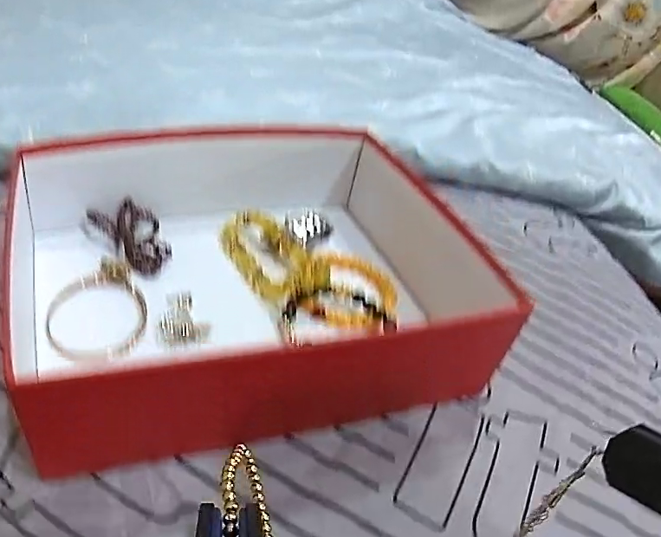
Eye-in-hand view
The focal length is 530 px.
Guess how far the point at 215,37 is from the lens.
58.3 cm
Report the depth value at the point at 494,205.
46.2 cm
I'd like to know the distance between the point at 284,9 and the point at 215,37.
26.8 cm
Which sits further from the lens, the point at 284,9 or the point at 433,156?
the point at 284,9
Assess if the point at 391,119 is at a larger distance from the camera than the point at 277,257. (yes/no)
yes
